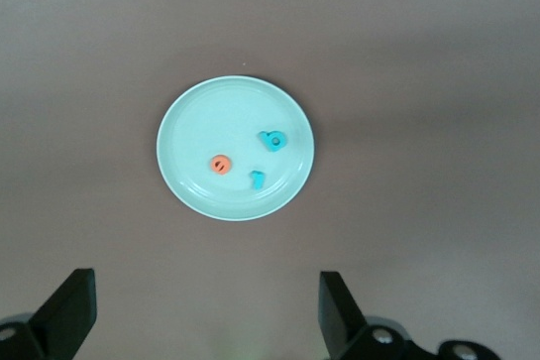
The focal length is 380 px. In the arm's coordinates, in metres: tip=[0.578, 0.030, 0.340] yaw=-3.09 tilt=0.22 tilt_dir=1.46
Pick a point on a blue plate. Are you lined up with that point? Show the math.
Blue plate: at (221, 116)
Spot straight below the gripper: (233, 99)
Offset right in the picture: about -0.016 m
Offset up in the picture: about -0.023 m
Picture right, in the arm's axes = (cos(yaw), sin(yaw)) = (cos(-3.09), sin(-3.09)) = (-0.999, -0.052)
Picture up, in the arm's axes = (-sin(yaw), cos(yaw)) = (0.052, -0.999)
Move = offset right * picture right + offset up * picture up = -0.016 * (-0.999, -0.052) + (-0.023) * (0.052, -0.999) = (0.015, 0.024) m
Target = tip + move = (0.578, 0.030) + (0.015, 0.024) = (0.593, 0.054) m
Distance to move = sqrt(0.015^2 + 0.024^2) = 0.028 m
Lined up (within 0.02 m)? 0.028 >= 0.02, so no
